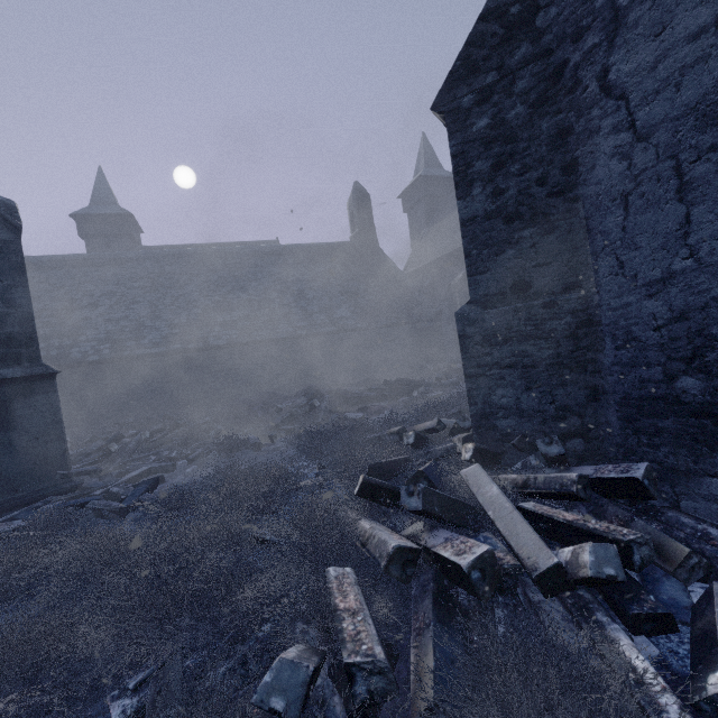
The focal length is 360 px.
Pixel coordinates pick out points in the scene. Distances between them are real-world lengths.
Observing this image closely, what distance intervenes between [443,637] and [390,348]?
17042 millimetres

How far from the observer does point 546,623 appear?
220 centimetres

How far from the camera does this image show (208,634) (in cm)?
245

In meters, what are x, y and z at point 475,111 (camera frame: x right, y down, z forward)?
(1.34, -2.86, 4.15)

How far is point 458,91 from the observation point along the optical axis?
421cm

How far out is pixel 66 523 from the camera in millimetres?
4590

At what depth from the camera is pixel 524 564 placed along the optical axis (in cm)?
253

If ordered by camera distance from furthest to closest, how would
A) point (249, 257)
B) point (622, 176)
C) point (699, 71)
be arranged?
point (249, 257) → point (622, 176) → point (699, 71)

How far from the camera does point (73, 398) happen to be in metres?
14.3

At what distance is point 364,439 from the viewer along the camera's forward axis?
6.09 meters

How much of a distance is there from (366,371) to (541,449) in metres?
14.7

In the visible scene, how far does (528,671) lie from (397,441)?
3996 mm

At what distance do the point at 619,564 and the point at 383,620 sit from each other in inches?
62.2

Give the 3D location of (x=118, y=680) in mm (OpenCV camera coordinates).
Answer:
(-1503, 2007, 2242)

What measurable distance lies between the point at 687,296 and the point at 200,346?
16.0 metres

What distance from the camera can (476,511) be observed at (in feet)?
11.0

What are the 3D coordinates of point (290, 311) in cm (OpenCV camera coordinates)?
(-351, -243, 1828)

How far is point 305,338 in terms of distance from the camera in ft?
57.0

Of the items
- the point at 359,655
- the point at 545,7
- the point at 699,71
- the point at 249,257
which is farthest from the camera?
the point at 249,257

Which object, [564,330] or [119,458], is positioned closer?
[564,330]

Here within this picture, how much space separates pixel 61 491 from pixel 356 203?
74.3 feet

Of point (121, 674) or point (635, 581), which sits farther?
point (635, 581)

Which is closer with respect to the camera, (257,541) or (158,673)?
(158,673)
